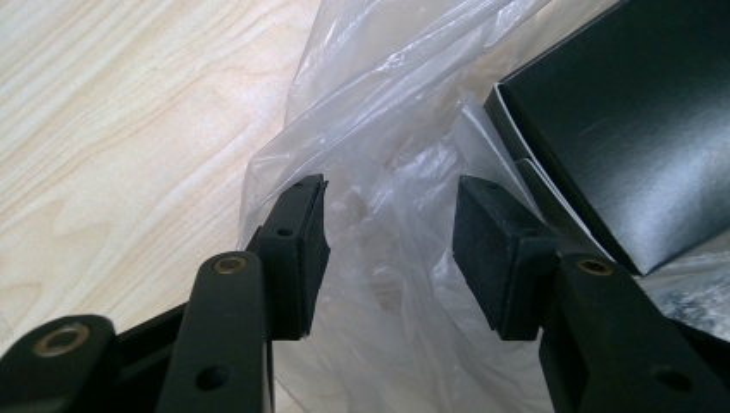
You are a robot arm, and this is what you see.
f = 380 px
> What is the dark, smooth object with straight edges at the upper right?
A black box
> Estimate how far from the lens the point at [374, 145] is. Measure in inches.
5.0 in
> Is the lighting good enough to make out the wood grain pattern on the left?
Yes, that area is brightly lit and the grain pattern is easy to see.
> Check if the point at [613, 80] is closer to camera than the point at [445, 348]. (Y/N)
Y
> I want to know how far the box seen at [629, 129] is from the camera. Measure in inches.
3.6 in
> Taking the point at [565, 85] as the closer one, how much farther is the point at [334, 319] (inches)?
1.4 in
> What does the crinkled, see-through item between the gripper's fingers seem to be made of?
Thin clear plastic
